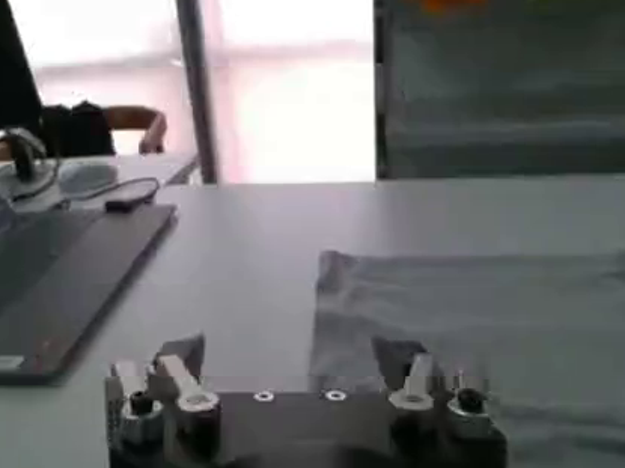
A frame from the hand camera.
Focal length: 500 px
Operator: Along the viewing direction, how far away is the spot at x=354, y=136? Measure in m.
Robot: 1.85 meters.
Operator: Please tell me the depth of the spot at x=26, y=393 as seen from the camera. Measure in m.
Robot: 0.37 meters.
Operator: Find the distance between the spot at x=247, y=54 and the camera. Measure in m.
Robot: 1.80 meters.
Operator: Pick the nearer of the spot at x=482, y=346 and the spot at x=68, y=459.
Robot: The spot at x=68, y=459.
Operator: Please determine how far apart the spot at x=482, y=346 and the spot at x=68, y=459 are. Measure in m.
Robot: 0.31 meters.
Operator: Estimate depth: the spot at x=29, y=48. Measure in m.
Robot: 1.92 meters.
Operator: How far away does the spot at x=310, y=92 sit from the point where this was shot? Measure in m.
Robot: 1.81 meters.
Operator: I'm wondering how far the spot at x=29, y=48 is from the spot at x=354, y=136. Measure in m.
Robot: 1.38 meters.
